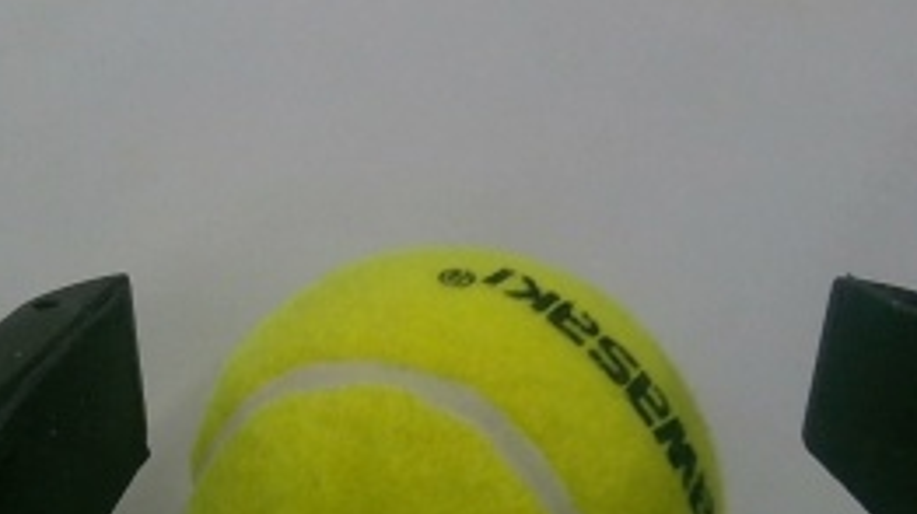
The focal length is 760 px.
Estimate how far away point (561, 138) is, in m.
0.17
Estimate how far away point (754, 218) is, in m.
0.18
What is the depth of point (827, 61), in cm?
20.9
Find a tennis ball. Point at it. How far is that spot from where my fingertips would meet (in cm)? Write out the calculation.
Where the fingertips would meet: at (463, 314), depth ≈ 11.2 cm
Tennis ball: at (449, 494), depth ≈ 7.1 cm
Ahead = object depth - fingertip depth = 7.1 - 11.2 = -4.1 cm
Right of the fingertips ≈ -0.5 cm
Down from the fingertips ≈ 1.6 cm
Straight-line distance = √(ahead² + right² + down²) = √((-4.1)² + (-0.5)² + 1.6²) = 4.4 cm
